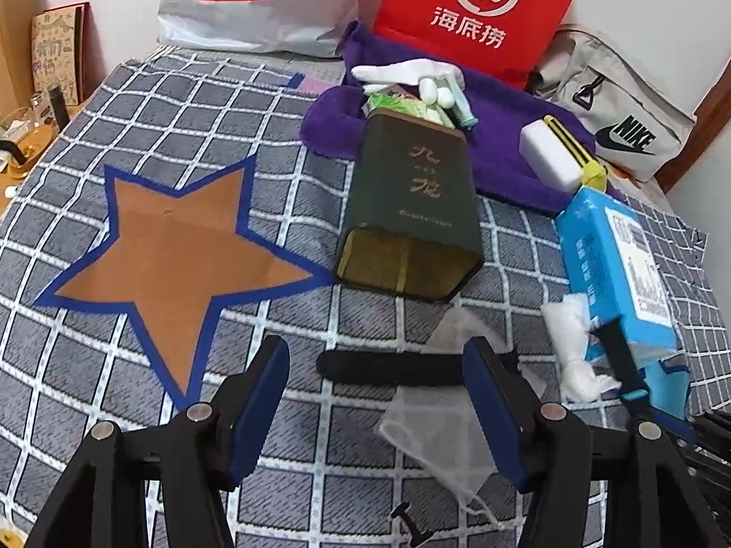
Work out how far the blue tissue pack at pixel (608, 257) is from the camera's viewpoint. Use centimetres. The depth is 24.0 cm.
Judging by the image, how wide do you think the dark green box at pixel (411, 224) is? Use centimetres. Somewhere near 7.7 cm.
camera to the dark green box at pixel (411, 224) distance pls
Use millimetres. It's about 185 mm away.
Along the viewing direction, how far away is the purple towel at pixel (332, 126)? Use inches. I'd estimate 10.5 in.
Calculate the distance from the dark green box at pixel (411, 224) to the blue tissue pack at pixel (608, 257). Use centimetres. Looks like 18.0 cm.
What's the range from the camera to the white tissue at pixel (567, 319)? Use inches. Looks like 9.7 in.
